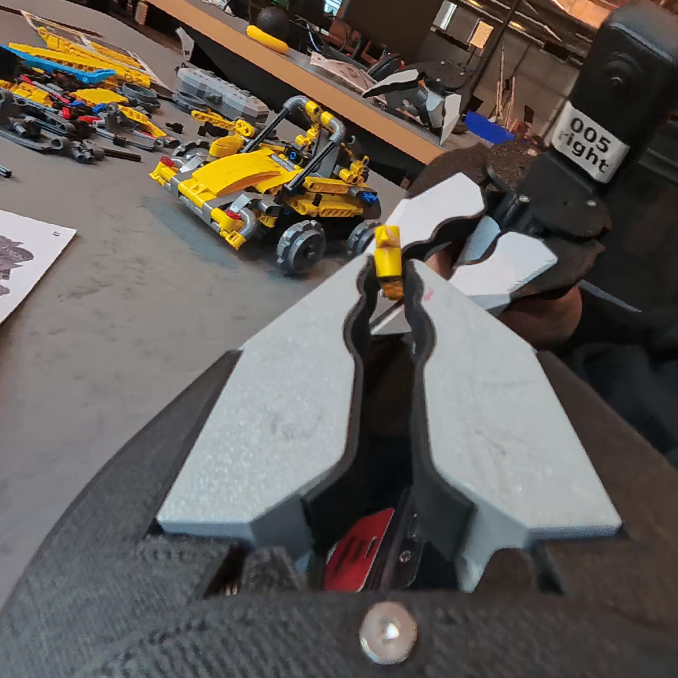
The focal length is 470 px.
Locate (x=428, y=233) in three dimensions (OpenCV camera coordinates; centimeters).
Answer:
(4.1, -4.8, 20.2)

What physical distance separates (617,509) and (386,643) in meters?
0.04

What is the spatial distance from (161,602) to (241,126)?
0.34 m

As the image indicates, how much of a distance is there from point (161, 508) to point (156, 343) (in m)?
0.15

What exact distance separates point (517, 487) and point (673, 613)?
22 millimetres

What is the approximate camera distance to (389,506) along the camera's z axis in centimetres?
18.5

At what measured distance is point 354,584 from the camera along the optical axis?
0.16 m

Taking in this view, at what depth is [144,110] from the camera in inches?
17.74

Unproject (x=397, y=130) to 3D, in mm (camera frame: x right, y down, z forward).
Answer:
(93, -319, 683)

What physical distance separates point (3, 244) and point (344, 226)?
0.22m

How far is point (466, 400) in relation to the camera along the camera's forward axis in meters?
0.08

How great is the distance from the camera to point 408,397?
0.26 m

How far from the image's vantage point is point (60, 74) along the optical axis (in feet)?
1.43

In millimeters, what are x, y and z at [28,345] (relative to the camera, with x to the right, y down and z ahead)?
(-112, 1, 187)

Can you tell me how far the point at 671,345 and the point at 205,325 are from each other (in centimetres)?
25.4

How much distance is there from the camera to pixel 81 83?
1.466 ft

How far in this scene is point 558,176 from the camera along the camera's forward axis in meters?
0.24

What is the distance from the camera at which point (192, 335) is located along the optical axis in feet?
0.75
